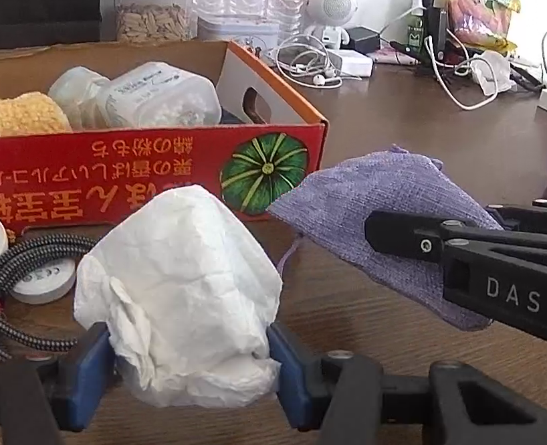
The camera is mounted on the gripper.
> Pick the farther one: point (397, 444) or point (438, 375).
Point (397, 444).
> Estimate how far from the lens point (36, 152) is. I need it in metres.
0.252 metres.
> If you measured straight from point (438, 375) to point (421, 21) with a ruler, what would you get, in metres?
0.848 metres.
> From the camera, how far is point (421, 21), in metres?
0.813 metres.
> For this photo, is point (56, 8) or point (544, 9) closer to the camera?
Point (56, 8).
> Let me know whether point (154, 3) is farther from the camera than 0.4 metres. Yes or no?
Yes.
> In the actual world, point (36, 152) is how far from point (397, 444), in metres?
0.236 metres.
